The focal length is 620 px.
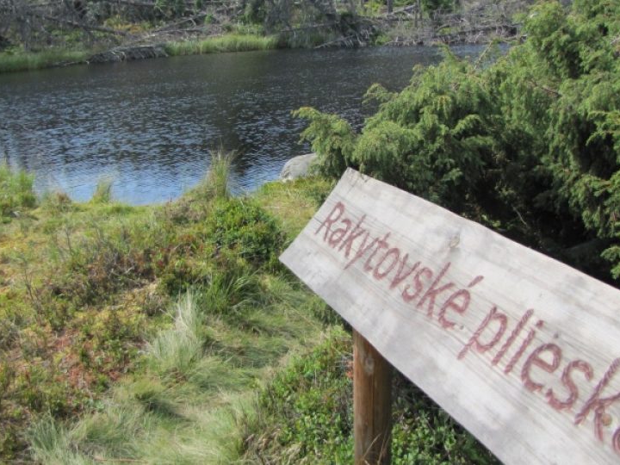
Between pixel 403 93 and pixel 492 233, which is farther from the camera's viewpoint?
pixel 403 93

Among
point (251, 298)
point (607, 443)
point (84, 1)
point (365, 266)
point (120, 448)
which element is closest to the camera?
point (607, 443)

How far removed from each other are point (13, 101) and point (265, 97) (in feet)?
30.7

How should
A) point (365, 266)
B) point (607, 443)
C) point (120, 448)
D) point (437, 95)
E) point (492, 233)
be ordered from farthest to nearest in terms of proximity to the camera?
point (437, 95)
point (120, 448)
point (365, 266)
point (492, 233)
point (607, 443)

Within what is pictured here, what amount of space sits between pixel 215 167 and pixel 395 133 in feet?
15.3

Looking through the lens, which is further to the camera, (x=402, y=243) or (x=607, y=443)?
(x=402, y=243)

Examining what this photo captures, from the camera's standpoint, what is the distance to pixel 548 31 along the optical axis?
3.78 metres

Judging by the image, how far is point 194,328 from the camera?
14.2 ft

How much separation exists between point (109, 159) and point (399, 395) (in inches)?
493

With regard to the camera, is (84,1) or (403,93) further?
(84,1)

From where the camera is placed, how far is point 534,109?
3.71 meters

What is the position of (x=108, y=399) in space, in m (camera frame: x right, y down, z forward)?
(-1.21, 1.00, 3.68)

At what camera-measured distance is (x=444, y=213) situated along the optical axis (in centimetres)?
203

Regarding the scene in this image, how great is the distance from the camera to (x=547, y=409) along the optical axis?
1.48 m

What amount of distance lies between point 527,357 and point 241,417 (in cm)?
206

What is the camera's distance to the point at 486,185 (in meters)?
4.26

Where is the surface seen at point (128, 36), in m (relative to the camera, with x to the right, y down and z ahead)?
(-11.46, -12.38, 38.69)

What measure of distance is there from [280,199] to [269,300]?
9.77ft

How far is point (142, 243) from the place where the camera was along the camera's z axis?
5.60 meters

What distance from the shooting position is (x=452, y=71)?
4.25 meters

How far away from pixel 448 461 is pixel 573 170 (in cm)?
180

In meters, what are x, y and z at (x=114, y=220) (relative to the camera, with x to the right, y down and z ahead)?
(-2.35, -0.14, 7.35)

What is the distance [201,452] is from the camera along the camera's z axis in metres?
3.16
